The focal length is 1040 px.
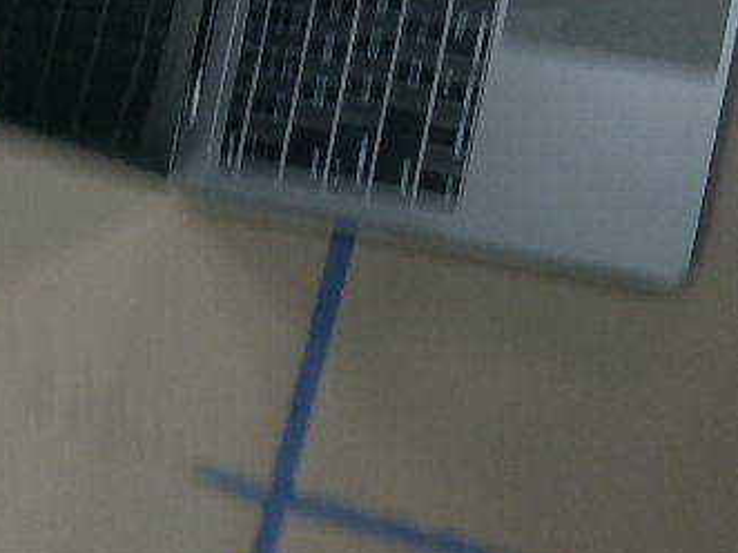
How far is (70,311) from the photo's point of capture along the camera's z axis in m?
0.448

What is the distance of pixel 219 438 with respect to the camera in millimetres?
439

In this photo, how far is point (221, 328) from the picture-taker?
0.440 meters

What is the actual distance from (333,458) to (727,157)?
0.201 meters

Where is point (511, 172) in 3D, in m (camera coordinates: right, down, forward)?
(0.058, -0.042, 0.426)

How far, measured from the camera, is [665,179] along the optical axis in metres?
0.418

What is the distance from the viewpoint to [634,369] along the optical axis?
0.420 meters

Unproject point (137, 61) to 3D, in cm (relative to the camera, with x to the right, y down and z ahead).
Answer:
(-8.9, -8.2, 39.3)

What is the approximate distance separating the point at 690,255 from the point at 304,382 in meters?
0.164

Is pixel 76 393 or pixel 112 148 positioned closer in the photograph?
pixel 112 148

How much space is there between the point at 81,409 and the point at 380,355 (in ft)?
0.435

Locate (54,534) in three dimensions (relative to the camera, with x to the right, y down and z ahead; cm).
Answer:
(-13.7, 11.2, 44.6)

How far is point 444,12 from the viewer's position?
0.430m

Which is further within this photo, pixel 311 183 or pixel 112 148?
pixel 311 183

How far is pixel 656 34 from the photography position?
42.1 centimetres

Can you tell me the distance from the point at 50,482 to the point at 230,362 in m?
0.096

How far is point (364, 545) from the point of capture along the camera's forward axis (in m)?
0.431

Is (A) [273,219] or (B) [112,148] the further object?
(A) [273,219]

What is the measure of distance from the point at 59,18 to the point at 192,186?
0.372 ft

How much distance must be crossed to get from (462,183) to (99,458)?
19.5cm

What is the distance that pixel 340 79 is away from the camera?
17.08 inches
